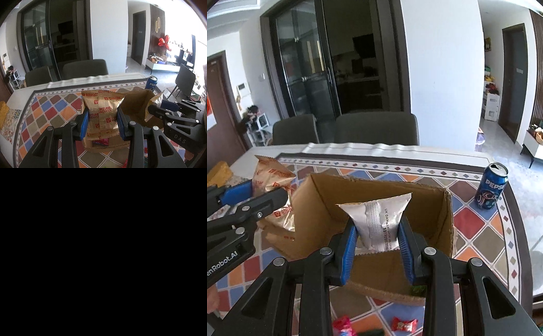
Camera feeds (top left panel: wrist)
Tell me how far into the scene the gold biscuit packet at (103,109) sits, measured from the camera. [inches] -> 3.8in.
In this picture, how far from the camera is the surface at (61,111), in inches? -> 14.0in.
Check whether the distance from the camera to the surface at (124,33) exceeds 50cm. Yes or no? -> Yes.
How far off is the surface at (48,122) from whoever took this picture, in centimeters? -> 29.6cm.
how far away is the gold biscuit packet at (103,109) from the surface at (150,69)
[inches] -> 100.3in.
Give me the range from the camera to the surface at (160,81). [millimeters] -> 1780mm.
